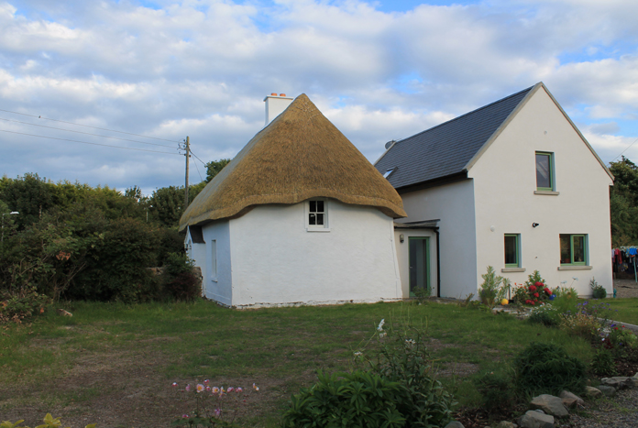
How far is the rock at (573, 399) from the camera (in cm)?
492.0
